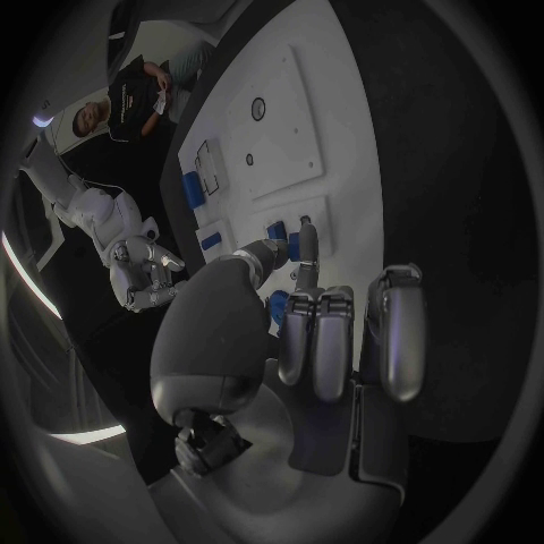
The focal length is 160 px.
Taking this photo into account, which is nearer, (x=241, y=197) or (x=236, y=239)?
(x=241, y=197)

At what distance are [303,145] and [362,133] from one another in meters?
0.055

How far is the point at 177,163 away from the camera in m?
0.336

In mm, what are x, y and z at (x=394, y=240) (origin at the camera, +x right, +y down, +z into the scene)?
(116, -25, 119)

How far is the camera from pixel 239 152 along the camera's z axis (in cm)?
17.6

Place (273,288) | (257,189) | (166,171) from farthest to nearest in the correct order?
(166,171) > (273,288) > (257,189)

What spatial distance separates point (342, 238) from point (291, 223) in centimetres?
5.8

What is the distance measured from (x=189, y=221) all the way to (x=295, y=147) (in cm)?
38.6

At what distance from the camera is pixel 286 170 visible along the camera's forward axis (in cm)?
14.8

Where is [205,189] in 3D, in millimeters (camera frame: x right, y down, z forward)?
(-125, -123, 251)

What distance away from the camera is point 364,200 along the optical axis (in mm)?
120

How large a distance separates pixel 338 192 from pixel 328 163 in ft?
0.079

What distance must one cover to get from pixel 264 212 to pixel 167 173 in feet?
1.546

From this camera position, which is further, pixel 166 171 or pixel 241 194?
pixel 166 171

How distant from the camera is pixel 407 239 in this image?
0.110 metres

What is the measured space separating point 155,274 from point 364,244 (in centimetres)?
30.1

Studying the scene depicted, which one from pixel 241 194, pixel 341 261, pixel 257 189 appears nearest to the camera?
pixel 341 261

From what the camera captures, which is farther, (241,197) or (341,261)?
(241,197)

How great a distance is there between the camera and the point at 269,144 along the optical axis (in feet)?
0.480

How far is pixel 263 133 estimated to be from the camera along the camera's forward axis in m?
0.144

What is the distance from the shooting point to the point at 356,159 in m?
0.109

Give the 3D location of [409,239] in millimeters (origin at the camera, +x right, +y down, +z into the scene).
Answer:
(127, -25, 108)

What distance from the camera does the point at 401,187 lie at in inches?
3.83
